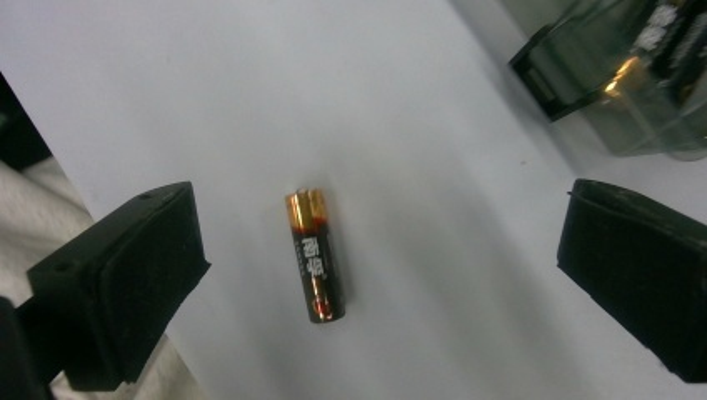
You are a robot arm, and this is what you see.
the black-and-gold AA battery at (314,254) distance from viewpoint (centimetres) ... 13.2
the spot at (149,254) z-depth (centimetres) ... 6.8
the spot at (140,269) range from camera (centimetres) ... 6.5
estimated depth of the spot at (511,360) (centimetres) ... 13.6
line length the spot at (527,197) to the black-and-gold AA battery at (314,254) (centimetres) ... 8.1
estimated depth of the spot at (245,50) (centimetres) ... 14.6
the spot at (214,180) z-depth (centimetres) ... 15.0
